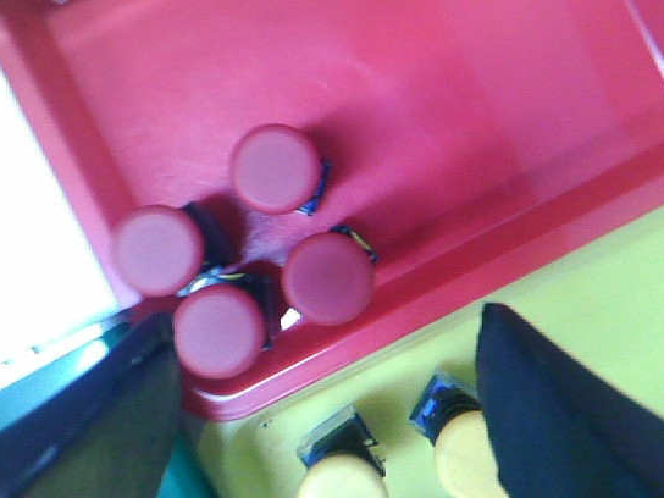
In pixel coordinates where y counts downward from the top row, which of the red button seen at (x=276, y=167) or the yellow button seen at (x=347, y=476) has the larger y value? the yellow button
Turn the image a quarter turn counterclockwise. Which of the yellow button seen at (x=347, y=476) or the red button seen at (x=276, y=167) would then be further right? the yellow button
